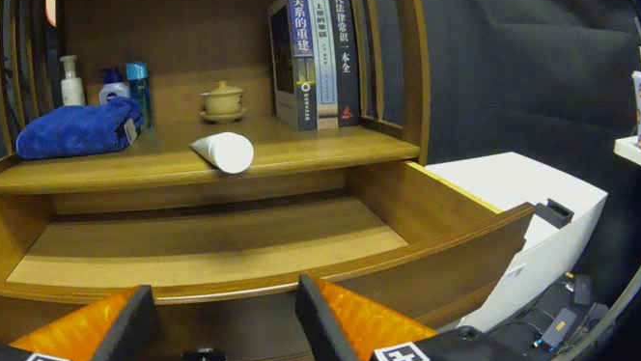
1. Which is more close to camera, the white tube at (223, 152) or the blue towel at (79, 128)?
The white tube
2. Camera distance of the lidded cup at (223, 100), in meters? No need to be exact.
0.53 meters
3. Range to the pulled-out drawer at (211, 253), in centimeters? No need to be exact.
35 centimeters
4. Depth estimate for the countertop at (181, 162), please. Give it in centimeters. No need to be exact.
32 centimeters
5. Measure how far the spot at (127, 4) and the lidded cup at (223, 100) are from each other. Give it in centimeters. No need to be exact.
33 centimeters
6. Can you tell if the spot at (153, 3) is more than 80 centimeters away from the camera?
No
